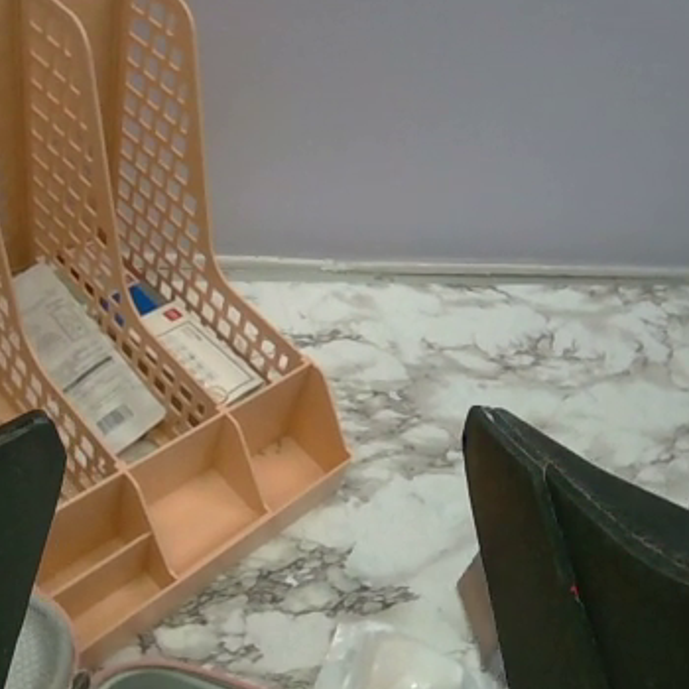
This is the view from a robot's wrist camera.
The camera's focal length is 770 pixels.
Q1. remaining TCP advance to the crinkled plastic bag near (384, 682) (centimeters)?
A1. 5.5

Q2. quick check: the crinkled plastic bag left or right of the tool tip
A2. right

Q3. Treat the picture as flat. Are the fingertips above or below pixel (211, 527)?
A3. above

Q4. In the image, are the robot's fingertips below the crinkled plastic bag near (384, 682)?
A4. no

